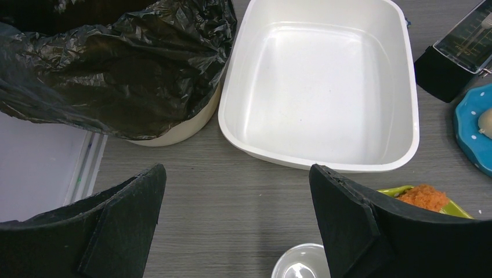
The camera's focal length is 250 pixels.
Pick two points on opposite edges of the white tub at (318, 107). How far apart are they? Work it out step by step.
Real span ~ 27.7 cm
Edges: (224, 86), (415, 86)
Span in the image = 415 - 224 = 191 px
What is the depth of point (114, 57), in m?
0.217
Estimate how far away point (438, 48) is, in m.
0.408
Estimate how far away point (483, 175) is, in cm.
37.7
